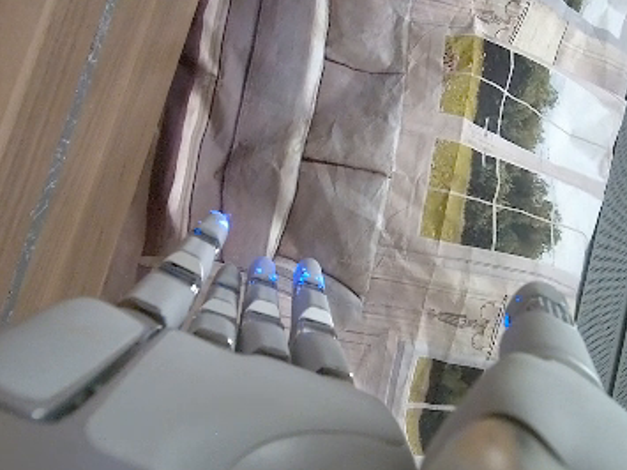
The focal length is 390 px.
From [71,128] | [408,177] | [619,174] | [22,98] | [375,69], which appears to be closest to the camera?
[22,98]

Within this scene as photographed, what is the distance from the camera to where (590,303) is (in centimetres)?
136.6

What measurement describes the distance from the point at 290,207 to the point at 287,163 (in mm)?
64

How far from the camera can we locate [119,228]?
21.12 inches

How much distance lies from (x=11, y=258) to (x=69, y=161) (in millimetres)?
91

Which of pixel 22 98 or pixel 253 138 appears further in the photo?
pixel 253 138

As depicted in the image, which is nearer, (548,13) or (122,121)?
(122,121)

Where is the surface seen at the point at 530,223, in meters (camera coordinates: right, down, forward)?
(0.366, -0.016, 0.667)

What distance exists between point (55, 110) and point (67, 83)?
0.85 inches

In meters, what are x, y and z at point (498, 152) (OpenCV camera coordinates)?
(0.313, -0.126, 0.675)

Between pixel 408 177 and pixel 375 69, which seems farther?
pixel 375 69

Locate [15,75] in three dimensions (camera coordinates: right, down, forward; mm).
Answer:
(-177, -87, 238)

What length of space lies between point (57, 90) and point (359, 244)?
445 millimetres

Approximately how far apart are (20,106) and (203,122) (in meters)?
0.37

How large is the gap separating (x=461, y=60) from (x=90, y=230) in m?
0.61

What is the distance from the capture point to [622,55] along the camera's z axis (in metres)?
0.82

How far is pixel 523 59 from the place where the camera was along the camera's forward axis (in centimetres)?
71.8

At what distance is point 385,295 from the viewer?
2.105 feet

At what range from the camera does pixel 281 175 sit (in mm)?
628

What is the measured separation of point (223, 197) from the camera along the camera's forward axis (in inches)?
24.51

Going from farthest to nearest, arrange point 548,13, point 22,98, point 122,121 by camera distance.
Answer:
point 548,13, point 122,121, point 22,98

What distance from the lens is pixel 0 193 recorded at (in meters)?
0.26

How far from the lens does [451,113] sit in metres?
0.65
